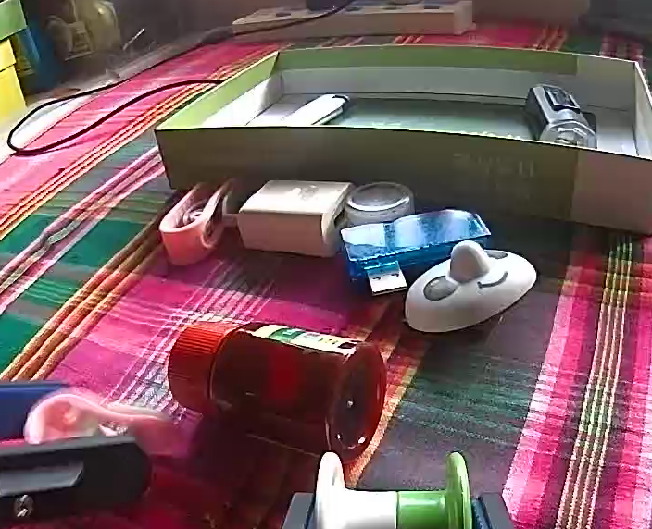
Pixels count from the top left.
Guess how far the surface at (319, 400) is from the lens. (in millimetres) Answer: 129
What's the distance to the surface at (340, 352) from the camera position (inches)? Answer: 5.2
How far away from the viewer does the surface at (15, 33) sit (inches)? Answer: 22.1
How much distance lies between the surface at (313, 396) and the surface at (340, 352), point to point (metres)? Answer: 0.012
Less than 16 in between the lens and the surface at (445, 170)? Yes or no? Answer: Yes.
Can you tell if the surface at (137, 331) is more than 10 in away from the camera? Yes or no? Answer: No.
